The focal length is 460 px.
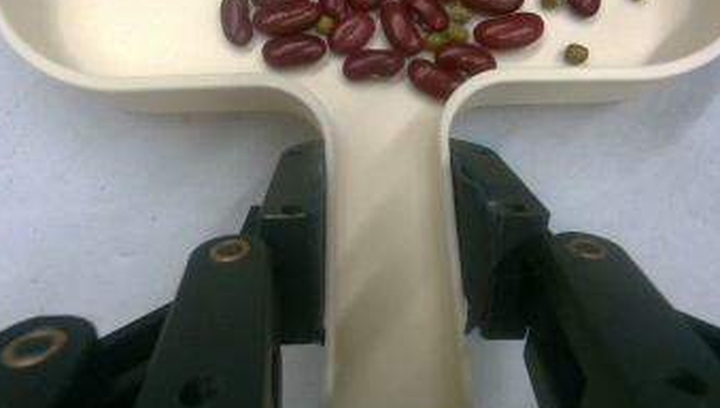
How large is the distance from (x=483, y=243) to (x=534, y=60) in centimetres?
6.0

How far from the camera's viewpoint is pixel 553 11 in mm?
114

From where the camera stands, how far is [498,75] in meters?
0.092

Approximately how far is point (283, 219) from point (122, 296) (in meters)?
0.068

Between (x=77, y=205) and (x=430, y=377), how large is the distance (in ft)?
0.314

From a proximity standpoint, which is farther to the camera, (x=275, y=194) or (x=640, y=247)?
(x=640, y=247)

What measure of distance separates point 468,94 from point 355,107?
2.7cm

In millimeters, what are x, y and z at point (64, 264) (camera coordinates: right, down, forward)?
(-74, 15, 114)

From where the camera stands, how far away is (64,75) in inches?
3.59

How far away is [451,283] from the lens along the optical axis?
0.315 feet

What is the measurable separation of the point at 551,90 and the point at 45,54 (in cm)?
10.6

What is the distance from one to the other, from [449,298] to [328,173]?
36mm

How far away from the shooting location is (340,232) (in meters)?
0.100

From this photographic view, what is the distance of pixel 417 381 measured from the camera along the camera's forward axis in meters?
0.093

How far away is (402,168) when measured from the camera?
10.4cm

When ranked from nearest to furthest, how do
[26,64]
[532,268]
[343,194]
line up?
1. [532,268]
2. [343,194]
3. [26,64]

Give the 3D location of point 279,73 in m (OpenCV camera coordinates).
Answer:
(-0.019, -0.031, 0.110)

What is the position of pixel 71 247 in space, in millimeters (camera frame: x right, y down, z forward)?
(-72, 11, 115)

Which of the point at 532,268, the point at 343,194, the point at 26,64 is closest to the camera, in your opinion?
the point at 532,268

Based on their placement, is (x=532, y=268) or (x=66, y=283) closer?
(x=532, y=268)

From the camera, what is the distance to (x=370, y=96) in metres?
0.108

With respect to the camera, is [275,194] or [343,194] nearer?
[275,194]

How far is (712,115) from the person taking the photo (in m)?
0.119
